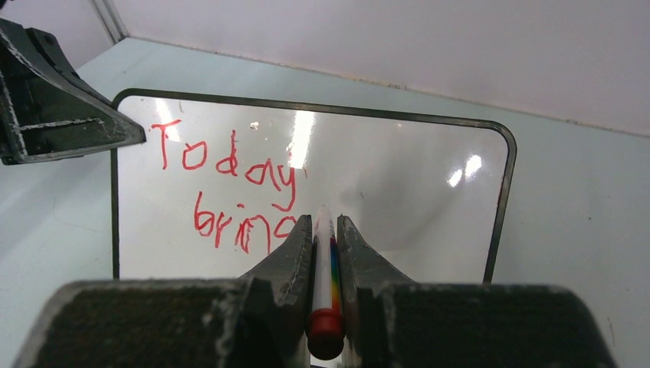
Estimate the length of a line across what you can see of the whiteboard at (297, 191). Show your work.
Actual size ≈ 29.6 cm
Endpoints: (114, 183), (505, 202)
Apparent size = √((505 - 114)² + (202 - 183)²) = 391 px
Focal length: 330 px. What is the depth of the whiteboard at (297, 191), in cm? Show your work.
Distance from the camera = focal length × actual size / apparent size = 330 × 29.6 / 391 = 25.0 cm
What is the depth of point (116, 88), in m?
0.575
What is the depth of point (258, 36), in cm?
59.6
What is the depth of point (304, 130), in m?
0.237
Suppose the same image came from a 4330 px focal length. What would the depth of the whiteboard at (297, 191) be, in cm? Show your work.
Distance from the camera = focal length × actual size / apparent size = 4330 × 29.6 / 391 = 327.8 cm
